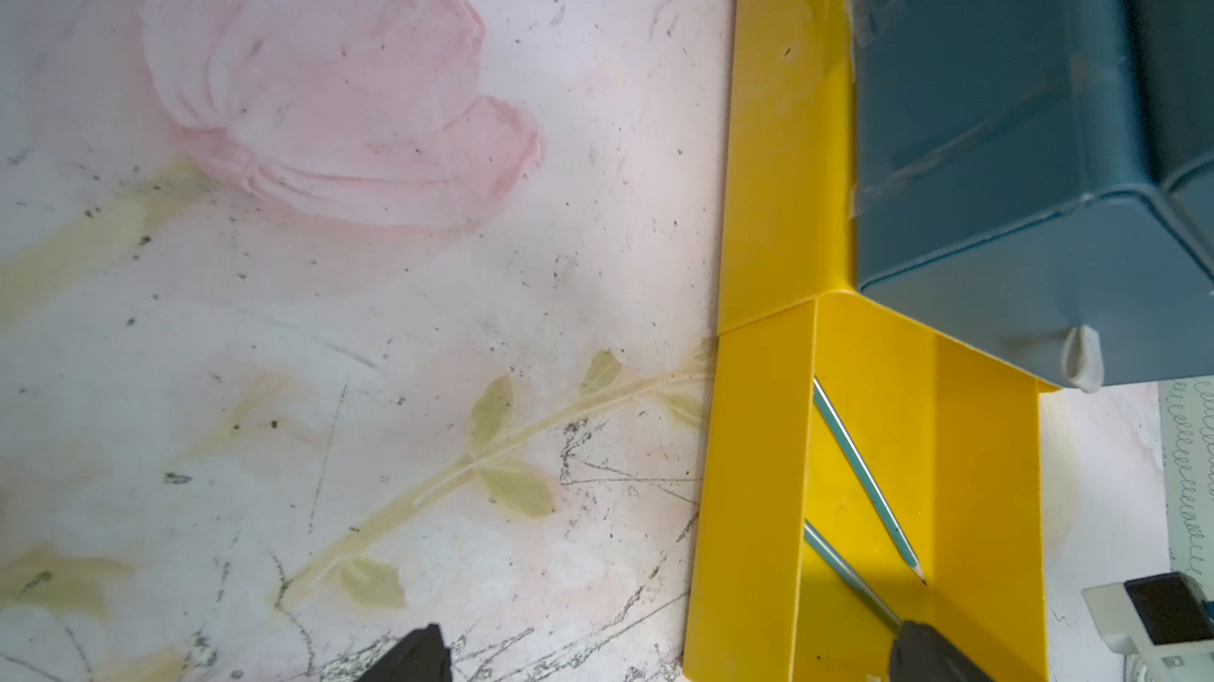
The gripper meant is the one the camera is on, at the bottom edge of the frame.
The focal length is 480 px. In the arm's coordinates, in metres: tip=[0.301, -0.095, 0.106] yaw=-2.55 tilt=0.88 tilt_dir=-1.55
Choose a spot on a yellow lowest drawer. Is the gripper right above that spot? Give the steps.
Yellow lowest drawer: at (787, 642)
Where the gripper would land: (531, 593)
Offset right in the image ≈ 0.064 m
Offset up in the image ≈ -0.012 m
Image right, in the arm's axes = (cos(yaw), sin(yaw)) = (cos(-2.55), sin(-2.55)) = (-0.830, -0.558)
Image up, in the arm's axes = (-sin(yaw), cos(yaw)) = (0.558, -0.830)
Move = offset right * image right + offset up * image up = 0.064 * (-0.830, -0.558) + (-0.012) * (0.558, -0.830) = (-0.060, -0.026) m
Goal = tip + move = (0.301, -0.095) + (-0.060, -0.026) = (0.241, -0.121) m
Distance to move = sqrt((-0.060)^2 + (-0.026)^2) = 0.065 m
Lined up (within 0.02 m)? 0.065 >= 0.02, so no
